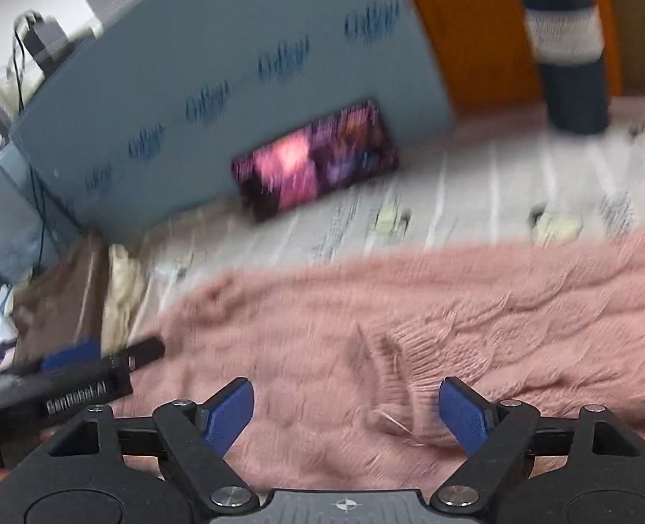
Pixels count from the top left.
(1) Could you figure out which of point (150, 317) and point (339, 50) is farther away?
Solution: Point (150, 317)
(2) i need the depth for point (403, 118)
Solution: 35.3 centimeters
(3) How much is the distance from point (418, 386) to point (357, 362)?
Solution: 3.7 centimeters
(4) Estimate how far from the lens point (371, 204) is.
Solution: 33.7 centimeters
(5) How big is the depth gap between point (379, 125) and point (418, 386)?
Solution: 17.6 centimeters
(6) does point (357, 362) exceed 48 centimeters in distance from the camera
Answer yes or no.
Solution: No
